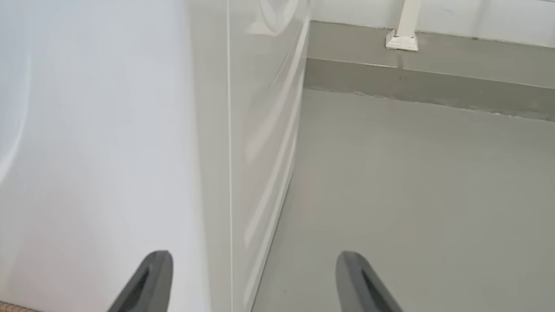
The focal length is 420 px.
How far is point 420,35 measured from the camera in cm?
116.5

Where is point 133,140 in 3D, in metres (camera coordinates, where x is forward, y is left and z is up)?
(0.206, 0.073, 0.008)

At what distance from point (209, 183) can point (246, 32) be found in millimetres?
94

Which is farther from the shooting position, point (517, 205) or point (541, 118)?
point (541, 118)

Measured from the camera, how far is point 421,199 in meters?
0.73

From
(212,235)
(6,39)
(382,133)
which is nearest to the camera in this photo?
(6,39)

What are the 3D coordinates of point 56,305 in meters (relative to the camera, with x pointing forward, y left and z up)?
(0.320, 0.188, -0.126)

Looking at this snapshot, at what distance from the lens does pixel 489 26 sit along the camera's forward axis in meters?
1.16

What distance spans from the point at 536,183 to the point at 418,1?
0.50 m

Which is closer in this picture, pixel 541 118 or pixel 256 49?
pixel 256 49

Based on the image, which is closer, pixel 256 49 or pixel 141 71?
pixel 141 71

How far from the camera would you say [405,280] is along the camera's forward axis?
1.892ft

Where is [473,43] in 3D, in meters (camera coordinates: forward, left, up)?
(1.141, -0.491, 0.278)

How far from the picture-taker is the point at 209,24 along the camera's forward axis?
0.19 metres

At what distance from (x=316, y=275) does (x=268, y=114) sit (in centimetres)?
29.0

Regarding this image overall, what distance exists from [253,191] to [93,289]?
15.2 cm

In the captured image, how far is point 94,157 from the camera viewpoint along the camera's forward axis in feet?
0.71

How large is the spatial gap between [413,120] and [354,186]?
0.953ft

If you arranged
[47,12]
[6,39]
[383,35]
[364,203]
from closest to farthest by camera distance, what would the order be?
[47,12] → [6,39] → [364,203] → [383,35]

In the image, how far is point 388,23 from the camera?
1149 millimetres

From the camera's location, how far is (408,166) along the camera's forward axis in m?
0.81

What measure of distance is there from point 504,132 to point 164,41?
0.93 m

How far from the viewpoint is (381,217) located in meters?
0.69
